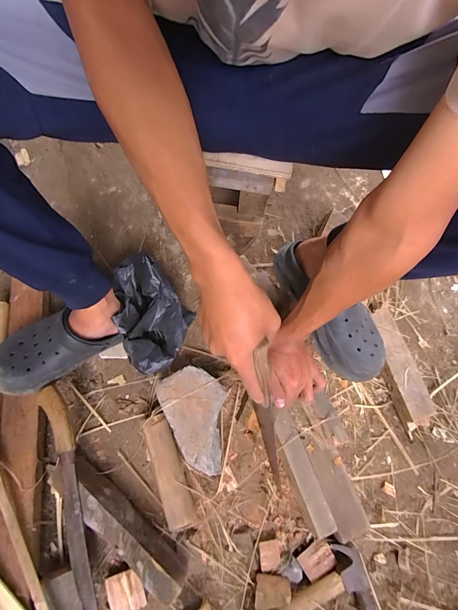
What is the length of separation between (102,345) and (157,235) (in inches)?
11.86

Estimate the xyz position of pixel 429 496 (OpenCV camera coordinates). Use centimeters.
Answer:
(37.6, 35.9, 58.0)

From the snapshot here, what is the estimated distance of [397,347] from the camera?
2.133 ft

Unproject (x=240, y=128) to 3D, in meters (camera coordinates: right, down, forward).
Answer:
(0.015, -0.223, 0.391)

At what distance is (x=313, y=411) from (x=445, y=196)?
418 mm

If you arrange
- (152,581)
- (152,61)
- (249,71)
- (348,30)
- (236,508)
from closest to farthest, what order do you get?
(348,30), (152,61), (249,71), (152,581), (236,508)

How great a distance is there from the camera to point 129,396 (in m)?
0.620

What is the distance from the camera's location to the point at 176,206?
280mm

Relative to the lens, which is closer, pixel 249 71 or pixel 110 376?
pixel 249 71

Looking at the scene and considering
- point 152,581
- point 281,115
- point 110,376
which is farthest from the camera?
point 110,376

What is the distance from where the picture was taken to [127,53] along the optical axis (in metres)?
0.247

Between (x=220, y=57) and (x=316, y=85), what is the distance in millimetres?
99

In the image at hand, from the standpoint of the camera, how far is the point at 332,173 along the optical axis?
2.677 feet

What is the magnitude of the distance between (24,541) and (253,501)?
372mm

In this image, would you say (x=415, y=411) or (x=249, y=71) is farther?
(x=415, y=411)

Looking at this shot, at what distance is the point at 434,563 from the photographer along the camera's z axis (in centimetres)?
55.0

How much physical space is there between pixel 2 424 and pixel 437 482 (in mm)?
805

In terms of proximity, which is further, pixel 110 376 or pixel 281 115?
pixel 110 376

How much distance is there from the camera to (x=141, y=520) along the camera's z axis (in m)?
0.533

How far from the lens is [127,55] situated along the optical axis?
248 mm

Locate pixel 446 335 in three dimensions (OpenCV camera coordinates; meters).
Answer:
(0.501, 0.070, 0.716)

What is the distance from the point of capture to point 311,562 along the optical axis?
0.546 meters

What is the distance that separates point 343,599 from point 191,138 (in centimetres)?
75.2
